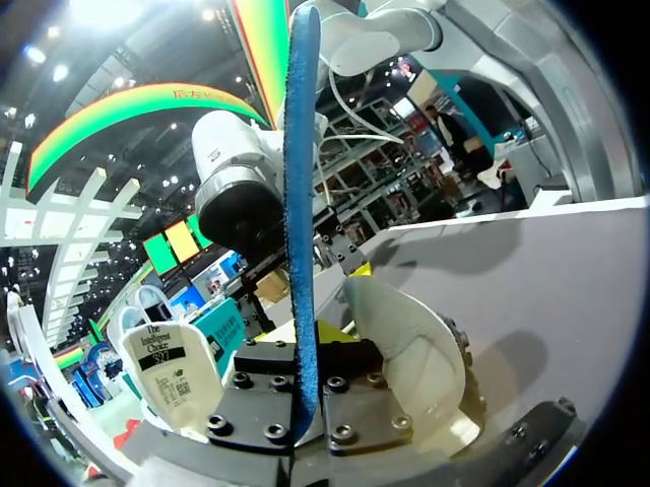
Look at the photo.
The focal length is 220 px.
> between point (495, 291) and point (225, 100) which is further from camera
point (225, 100)
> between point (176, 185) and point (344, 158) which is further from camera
point (176, 185)
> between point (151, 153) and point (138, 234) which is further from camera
point (138, 234)
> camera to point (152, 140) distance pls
11.3 ft
